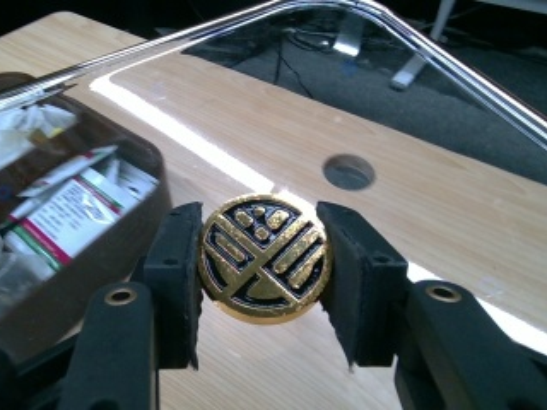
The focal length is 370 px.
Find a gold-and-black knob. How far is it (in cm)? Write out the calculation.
Location: (264, 270)
Opposite edges: (264, 195), (264, 316)
Span in pixels = 316 − 195 = 121 px
Real span ≈ 3.0 cm
Distance = focal length × real span ÷ span in pixels = 370 × 3.0 ÷ 121 = 9.2 cm
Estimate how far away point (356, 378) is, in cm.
24.1
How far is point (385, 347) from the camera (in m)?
0.075
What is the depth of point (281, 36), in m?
1.884
